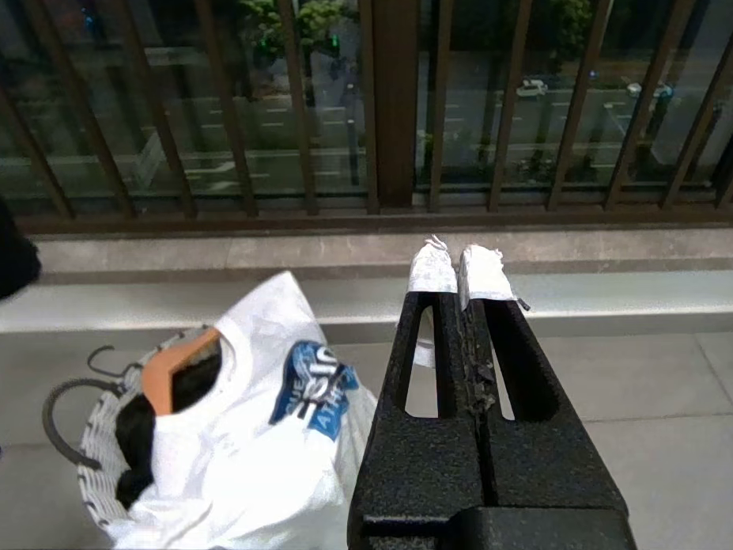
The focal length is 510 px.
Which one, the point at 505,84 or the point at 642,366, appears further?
the point at 642,366

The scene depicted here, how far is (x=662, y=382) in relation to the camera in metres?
1.071

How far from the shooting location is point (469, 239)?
3.506 ft

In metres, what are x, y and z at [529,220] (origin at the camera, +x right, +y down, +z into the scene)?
(0.339, -0.115, 1.038)

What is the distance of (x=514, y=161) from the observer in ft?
3.314

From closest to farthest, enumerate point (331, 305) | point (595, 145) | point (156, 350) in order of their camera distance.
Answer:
point (156, 350) < point (595, 145) < point (331, 305)

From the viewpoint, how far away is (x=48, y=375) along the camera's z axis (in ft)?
3.929

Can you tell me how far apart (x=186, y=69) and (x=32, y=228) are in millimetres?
491

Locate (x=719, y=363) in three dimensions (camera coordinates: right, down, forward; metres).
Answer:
(0.803, 0.201, 1.089)

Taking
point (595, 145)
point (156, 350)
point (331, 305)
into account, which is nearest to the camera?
point (156, 350)

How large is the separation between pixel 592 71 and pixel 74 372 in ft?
4.052

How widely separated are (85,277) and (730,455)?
1.340 meters

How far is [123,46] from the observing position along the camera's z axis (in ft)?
2.878

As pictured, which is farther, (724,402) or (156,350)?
(724,402)

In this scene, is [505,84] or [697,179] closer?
[505,84]

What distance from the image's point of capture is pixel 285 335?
0.802m

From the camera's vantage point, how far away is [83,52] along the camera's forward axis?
0.889 m

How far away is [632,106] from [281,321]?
2.445ft

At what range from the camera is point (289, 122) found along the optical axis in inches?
38.52

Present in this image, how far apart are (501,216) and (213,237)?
0.599 m

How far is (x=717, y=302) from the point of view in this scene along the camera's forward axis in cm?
110.2

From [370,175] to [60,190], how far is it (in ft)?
2.011

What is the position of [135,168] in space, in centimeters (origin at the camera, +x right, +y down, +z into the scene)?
(-45.2, -21.2, 105.4)
